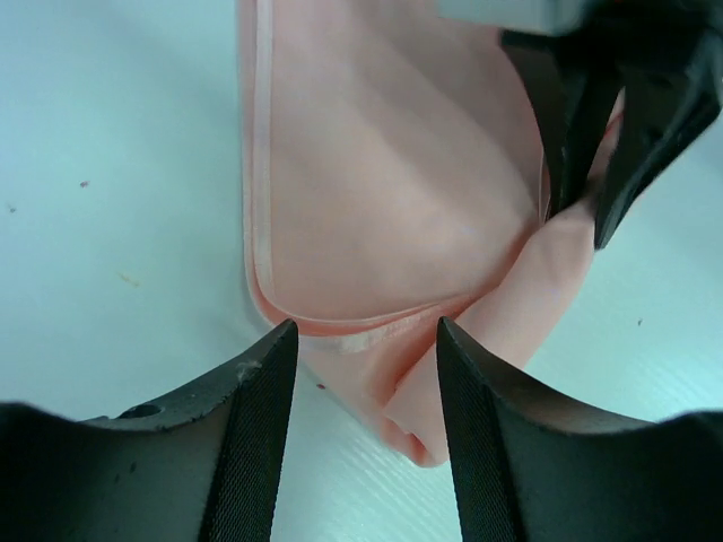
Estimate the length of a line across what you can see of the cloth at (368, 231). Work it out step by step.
True span ≈ 16.7 cm
Endpoints: (245, 235), (593, 226)
Span in the image = sqrt((593 - 245)^2 + (235 - 226)^2) = 348 px
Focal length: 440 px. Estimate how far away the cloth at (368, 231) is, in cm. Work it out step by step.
Distance = focal length * true span / span in the image = 440 * 16.7 / 348 = 21.1 cm
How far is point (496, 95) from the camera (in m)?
0.25
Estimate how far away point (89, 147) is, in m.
0.20
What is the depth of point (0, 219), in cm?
18.7
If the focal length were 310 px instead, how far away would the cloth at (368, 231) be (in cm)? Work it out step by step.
Distance = focal length * true span / span in the image = 310 * 16.7 / 348 = 14.9 cm
